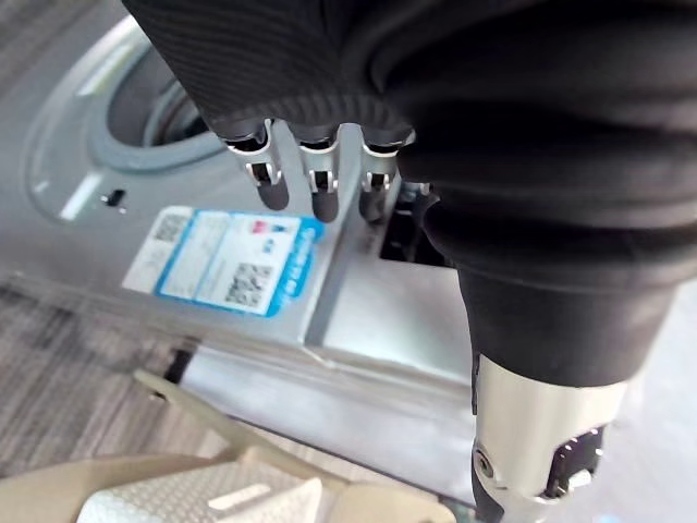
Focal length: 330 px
(1) What's the camera depth reading for point [573, 442]?
A) 8.6 cm
B) 5.3 cm
Solution: A) 8.6 cm
(2) From this vantage point, how far off is point [108, 404]?
A) 76.2 cm
B) 341.2 cm
C) 161.2 cm
D) 36.0 cm
Solution: A) 76.2 cm
(3) Compute the depth of point [564, 283] in camera coordinates.
A) 10.9 cm
B) 6.2 cm
C) 3.5 cm
Solution: B) 6.2 cm
(4) How far is point [260, 37] from me, looking through this camera?
A) 7.3 cm
B) 4.9 cm
Solution: A) 7.3 cm
(5) Guess how far point [289, 256] is from the lens.
A) 19.0 cm
B) 36.5 cm
Solution: A) 19.0 cm
(6) Which has the larger distance to the camera, point [132, 401] or point [675, 33]?
A) point [675, 33]
B) point [132, 401]
Solution: B) point [132, 401]
